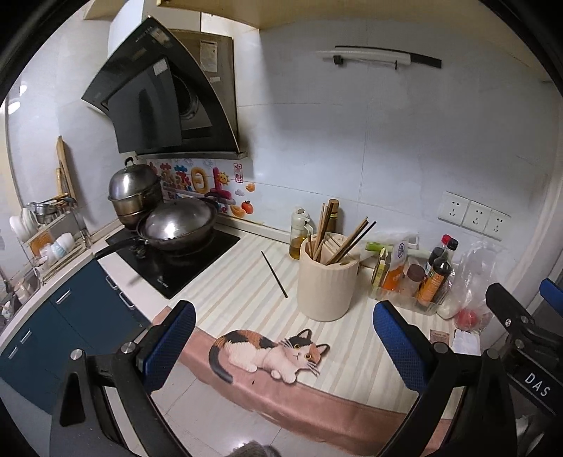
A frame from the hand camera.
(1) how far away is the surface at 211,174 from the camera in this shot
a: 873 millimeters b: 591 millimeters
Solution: a
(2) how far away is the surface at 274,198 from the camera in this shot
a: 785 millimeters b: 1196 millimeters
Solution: a
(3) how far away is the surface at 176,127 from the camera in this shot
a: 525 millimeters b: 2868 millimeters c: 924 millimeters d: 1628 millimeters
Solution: a
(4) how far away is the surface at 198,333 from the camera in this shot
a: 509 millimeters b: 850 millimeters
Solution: a
